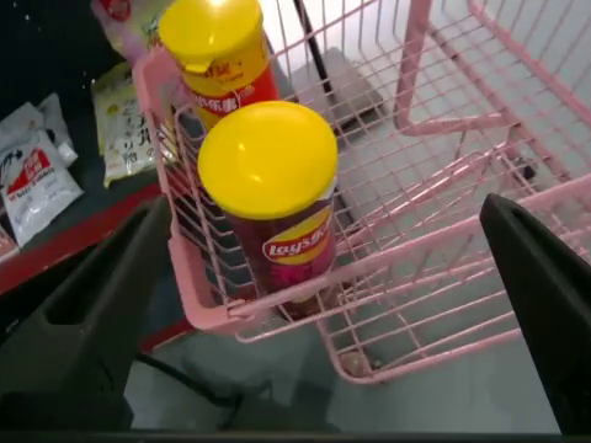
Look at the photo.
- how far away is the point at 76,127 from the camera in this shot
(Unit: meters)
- 0.73 m
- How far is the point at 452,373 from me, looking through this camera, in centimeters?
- 87 cm
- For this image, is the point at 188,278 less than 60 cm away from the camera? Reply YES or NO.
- YES
